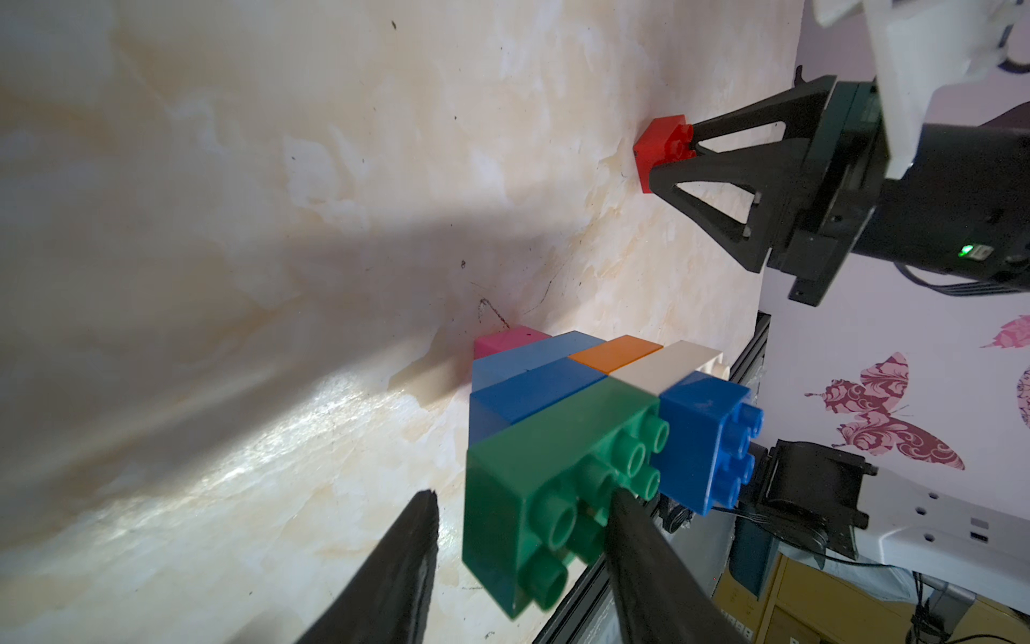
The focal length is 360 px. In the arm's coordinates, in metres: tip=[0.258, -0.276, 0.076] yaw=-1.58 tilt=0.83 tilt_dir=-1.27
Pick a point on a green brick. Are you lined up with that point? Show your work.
Green brick: pixel (535, 446)
Where the gripper would land, going straight down: (518, 513)
Gap right in the picture ≈ -0.001 m
Gap up in the picture ≈ 0.023 m
Picture right, in the arm's axes = (cos(yaw), sin(yaw)) = (cos(-1.58), sin(-1.58)) = (-0.009, -1.000)
Picture up, in the arm's axes = (-sin(yaw), cos(yaw)) = (1.000, -0.009)
Move = gap right × picture right + gap up × picture up = -0.001 × (-0.009, -1.000) + 0.023 × (1.000, -0.009) = (0.023, 0.001) m
New position = tip + move = (0.258, -0.276) + (0.023, 0.001) = (0.281, -0.275) m
Distance to move = √(0.023² + 0.001²) = 0.023 m
Lined up (within 0.02 m)? 0.023 ≥ 0.02, so no
